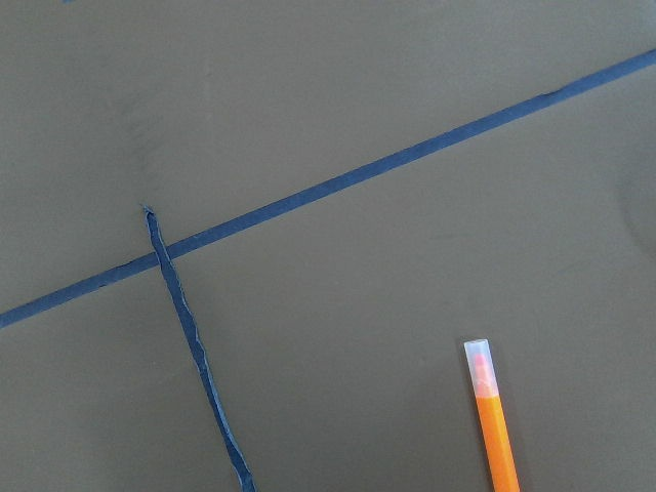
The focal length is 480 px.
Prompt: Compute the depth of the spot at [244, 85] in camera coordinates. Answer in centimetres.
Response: 34.9 cm

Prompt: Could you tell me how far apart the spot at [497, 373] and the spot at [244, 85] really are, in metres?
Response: 0.271 m

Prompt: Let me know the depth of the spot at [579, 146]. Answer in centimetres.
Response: 33.5 cm

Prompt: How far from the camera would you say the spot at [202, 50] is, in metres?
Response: 0.352 m

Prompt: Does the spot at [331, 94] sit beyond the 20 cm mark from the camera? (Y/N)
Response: Y

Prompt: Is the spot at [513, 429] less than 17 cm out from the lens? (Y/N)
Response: N

